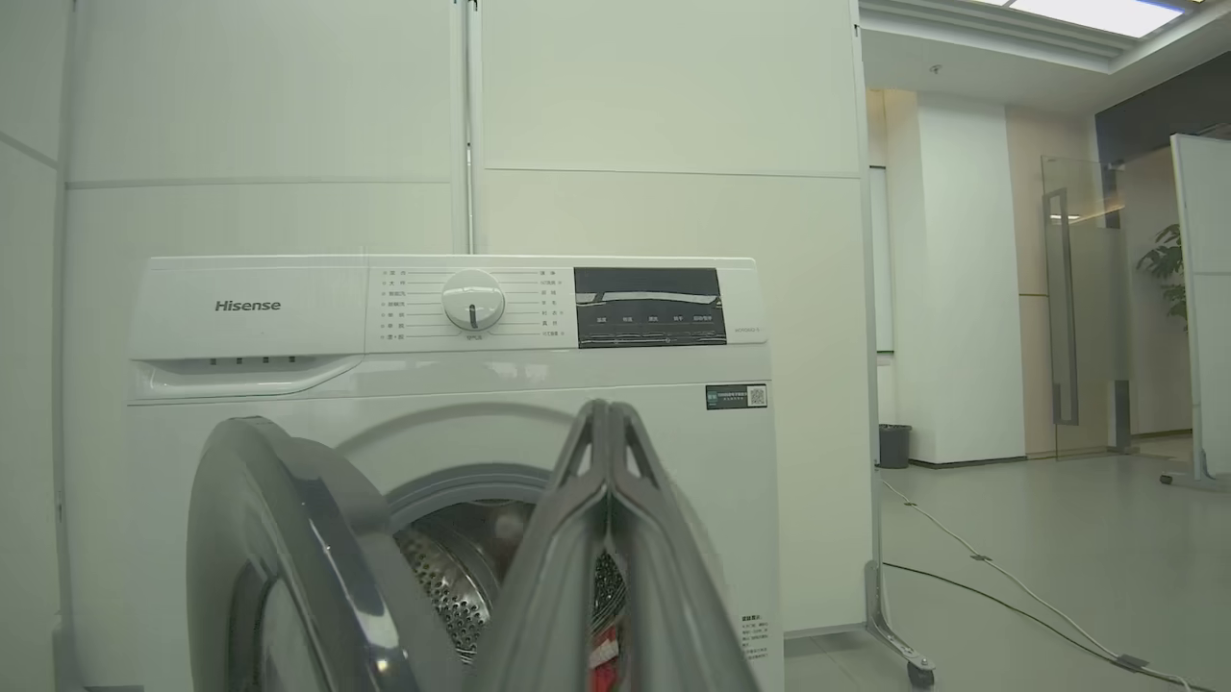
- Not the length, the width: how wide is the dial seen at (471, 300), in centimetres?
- Roughly 5.0 cm
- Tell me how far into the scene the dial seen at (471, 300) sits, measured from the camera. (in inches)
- Roughly 15.3 in
